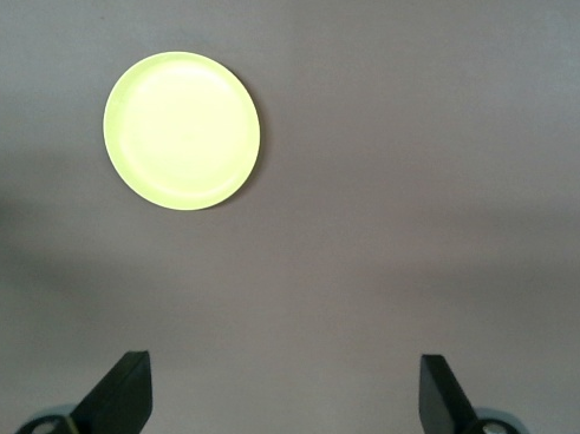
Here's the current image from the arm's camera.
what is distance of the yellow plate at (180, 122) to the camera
0.545 meters
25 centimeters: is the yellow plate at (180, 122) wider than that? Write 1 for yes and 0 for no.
0
